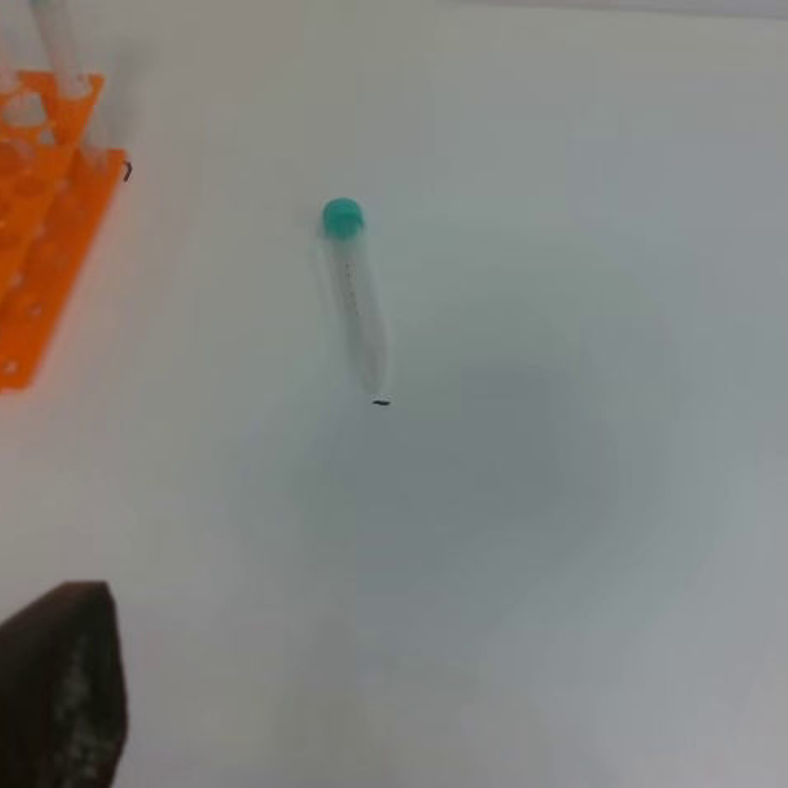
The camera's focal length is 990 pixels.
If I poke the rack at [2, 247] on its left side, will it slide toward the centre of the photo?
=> yes
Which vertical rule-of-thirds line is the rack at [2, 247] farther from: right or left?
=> right
